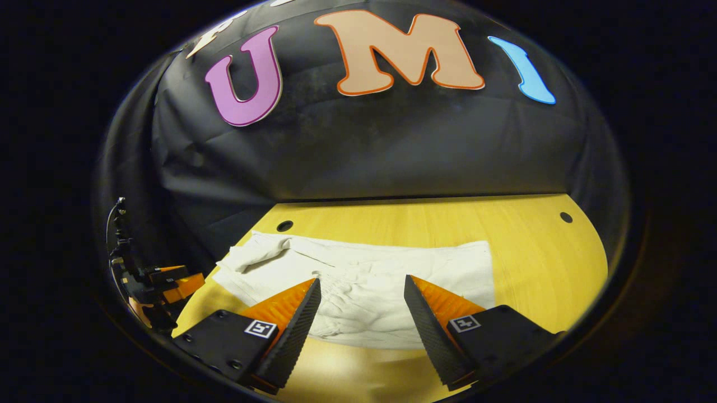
1. What's the camera's distance to the surface at column 431, row 141? A rough figure will do.
384 millimeters
2. Determine the distance from the trousers located at column 392, row 268 to the surface at column 255, row 220. A rough figure will do.
655 millimeters
3. Straight-line distance, the surface at column 441, row 165 to the surface at column 431, row 141? A rough figure will do.
76 millimeters
4. Given the trousers located at column 392, row 268 and the surface at column 325, row 225, return the one farther from the camera.
the surface at column 325, row 225
